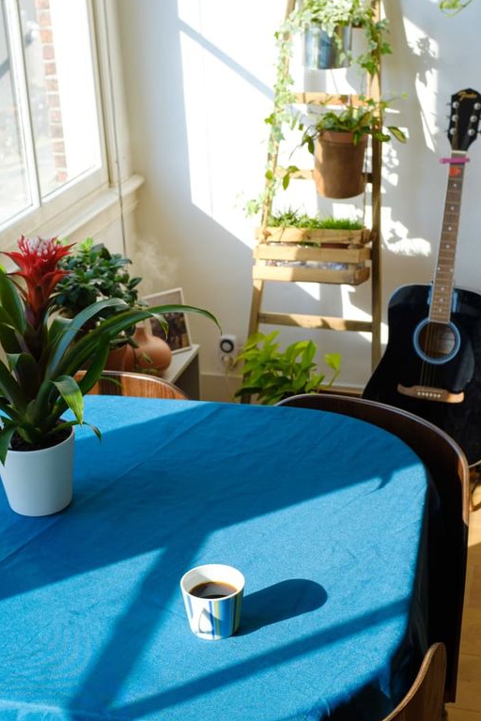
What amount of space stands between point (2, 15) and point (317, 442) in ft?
5.95

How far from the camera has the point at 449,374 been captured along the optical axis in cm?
331

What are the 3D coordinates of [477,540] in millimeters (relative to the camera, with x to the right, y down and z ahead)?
(749, 569, 3130)

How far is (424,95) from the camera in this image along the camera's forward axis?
352 centimetres

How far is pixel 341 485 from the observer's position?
6.18ft

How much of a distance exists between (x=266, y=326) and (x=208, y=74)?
3.29 ft

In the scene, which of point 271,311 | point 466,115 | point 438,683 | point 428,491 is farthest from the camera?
point 271,311

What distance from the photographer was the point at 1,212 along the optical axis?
3100mm

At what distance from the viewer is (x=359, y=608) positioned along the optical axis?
1522mm

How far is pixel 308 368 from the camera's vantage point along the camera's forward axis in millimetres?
3460

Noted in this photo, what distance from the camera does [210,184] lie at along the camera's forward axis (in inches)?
152

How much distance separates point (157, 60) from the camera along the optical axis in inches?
148

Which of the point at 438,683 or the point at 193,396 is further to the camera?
the point at 193,396

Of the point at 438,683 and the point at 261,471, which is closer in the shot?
the point at 438,683

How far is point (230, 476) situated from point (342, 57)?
1.92 meters

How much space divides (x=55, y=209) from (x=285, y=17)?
1.06 metres

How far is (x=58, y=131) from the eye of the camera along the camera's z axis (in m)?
3.55

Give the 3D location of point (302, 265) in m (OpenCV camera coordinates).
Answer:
(0.22, -0.34, 3.52)

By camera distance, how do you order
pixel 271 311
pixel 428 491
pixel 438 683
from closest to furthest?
pixel 438 683 < pixel 428 491 < pixel 271 311

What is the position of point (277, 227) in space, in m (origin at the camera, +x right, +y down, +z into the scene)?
(0.13, -0.47, 3.53)

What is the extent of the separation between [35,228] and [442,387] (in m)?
1.45

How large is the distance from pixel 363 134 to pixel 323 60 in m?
0.30

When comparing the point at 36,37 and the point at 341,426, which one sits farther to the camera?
the point at 36,37
